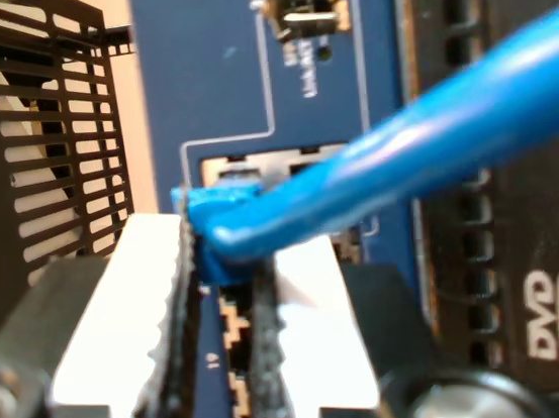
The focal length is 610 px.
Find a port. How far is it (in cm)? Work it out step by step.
Location: (297, 17)
Opposite edges: (269, 19), (349, 19)
Size in the image = 349 - 269 = 80 px
Physical size ≈ 1.4 cm
Depth = focal length · physical size / size in the image = 610 · 1.4 / 80 = 10.7 cm
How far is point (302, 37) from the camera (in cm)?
11.0
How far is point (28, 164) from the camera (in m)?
0.411
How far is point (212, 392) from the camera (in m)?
0.133
